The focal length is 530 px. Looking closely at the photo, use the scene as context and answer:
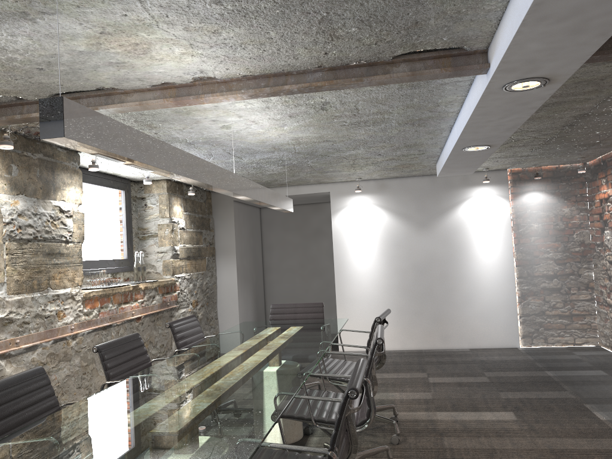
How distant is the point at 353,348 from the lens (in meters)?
6.68

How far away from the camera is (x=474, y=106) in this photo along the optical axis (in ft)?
9.48

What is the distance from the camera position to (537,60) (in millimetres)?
2166

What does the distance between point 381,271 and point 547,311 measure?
2123 mm

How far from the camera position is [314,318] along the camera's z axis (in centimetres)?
455

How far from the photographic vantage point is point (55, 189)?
3810 mm

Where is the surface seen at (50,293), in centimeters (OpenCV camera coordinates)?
(-177, 45, 368)

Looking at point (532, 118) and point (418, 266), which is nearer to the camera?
point (532, 118)

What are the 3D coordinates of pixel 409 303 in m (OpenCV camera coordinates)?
(1.28, 0.92, 6.58)

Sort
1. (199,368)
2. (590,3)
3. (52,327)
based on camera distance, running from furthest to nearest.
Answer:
(52,327)
(199,368)
(590,3)

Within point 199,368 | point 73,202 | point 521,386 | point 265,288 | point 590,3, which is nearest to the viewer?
point 590,3

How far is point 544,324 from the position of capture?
5159 mm

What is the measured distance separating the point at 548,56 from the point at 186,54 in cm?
149

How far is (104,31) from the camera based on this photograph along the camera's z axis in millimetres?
2001

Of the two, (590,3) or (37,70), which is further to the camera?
(37,70)

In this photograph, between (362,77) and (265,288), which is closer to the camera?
(362,77)

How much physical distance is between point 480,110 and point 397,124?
87cm

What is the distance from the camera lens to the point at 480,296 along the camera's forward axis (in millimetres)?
6431

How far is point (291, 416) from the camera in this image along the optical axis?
8.72 feet

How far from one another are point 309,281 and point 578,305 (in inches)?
179

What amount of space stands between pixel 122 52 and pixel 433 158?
3717 millimetres

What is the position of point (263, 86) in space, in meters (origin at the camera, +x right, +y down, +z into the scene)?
(-0.21, -0.70, 2.59)

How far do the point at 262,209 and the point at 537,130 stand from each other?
191 inches
